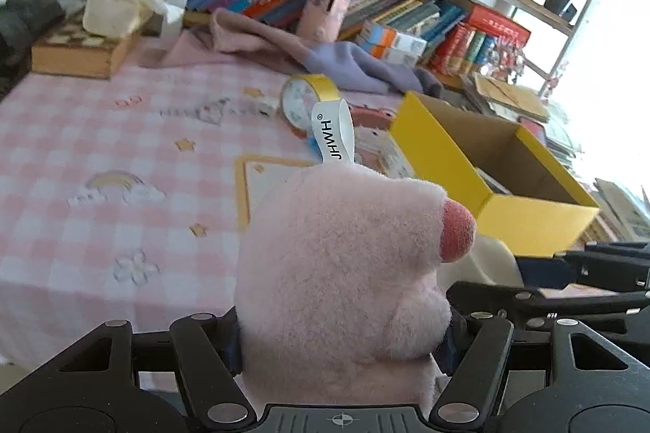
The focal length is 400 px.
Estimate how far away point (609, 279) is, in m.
0.18
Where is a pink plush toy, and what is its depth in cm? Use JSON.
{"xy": [344, 313], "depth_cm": 9.6}
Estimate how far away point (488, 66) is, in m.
0.93
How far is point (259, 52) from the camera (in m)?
0.70
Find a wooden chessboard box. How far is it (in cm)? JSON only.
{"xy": [72, 51], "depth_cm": 45.6}
